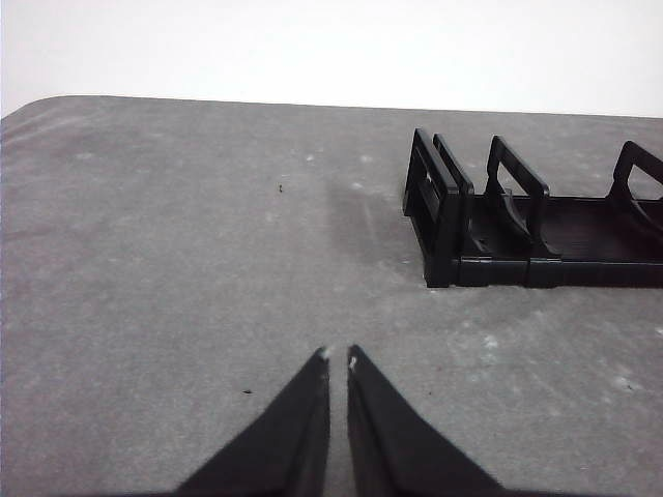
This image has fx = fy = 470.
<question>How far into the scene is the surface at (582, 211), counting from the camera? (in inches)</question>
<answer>17.2 in</answer>
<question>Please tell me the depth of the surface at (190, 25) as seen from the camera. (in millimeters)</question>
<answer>649 mm</answer>
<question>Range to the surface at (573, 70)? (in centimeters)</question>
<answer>70.3 cm</answer>
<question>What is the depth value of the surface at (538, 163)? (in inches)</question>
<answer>22.0 in</answer>
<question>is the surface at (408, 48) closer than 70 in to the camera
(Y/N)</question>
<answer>Y</answer>
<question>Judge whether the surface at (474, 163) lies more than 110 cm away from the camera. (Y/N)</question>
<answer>N</answer>
